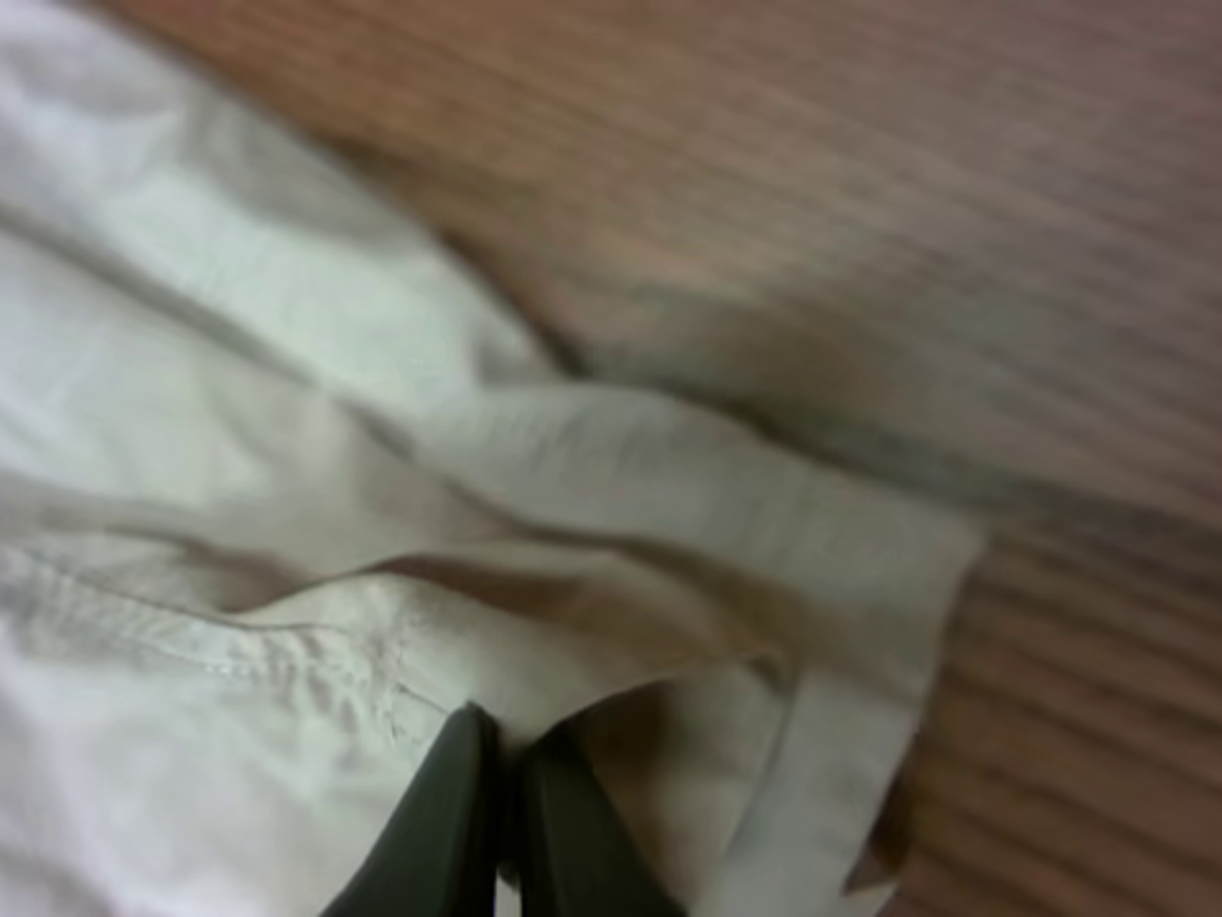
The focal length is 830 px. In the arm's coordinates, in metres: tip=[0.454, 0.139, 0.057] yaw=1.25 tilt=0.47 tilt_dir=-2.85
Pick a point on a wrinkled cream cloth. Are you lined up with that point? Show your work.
Wrinkled cream cloth: at (174, 500)
Going straight down, the gripper lands at: (588, 640)
Gap right in the picture ≈ -0.093 m
Gap up in the picture ≈ 0.021 m
Picture right, in the arm's axes = (cos(yaw), sin(yaw)) = (cos(1.25), sin(1.25)) = (0.315, 0.949)
Picture up, in the arm's axes = (-sin(yaw), cos(yaw)) = (-0.949, 0.315)
Move = gap right × picture right + gap up × picture up = -0.093 × (0.315, 0.949) + 0.021 × (-0.949, 0.315) = (-0.049, -0.082) m
Target = tip + move = (0.454, 0.139) + (-0.049, -0.082) = (0.405, 0.057) m
Length of the move = √((-0.049)² + (-0.082)²) = 0.096 m
Lined up (within 0.02 m)? 0.096 ≥ 0.02, so no
